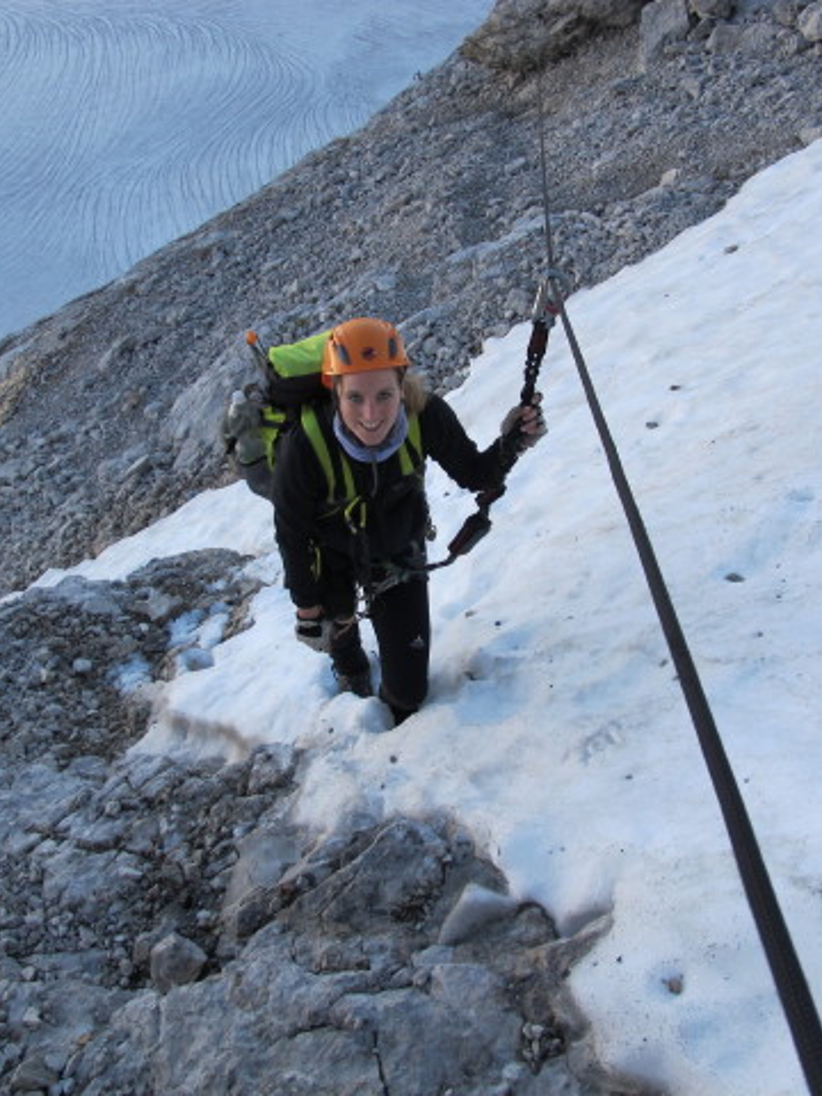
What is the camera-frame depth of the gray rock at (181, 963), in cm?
357.6
